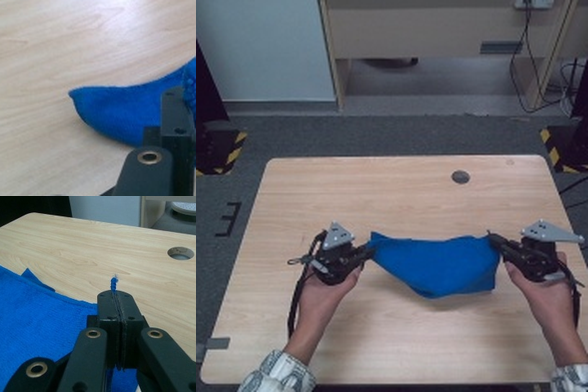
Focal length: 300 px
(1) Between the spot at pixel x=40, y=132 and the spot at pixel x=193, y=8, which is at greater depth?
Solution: the spot at pixel x=193, y=8
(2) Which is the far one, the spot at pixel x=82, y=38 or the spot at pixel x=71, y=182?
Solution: the spot at pixel x=82, y=38
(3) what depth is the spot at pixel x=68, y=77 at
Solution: 247 millimeters
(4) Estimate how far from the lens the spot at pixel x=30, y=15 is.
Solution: 299 millimeters
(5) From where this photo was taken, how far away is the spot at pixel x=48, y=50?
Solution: 267 millimeters
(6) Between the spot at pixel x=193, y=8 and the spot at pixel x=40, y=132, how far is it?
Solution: 201 millimeters
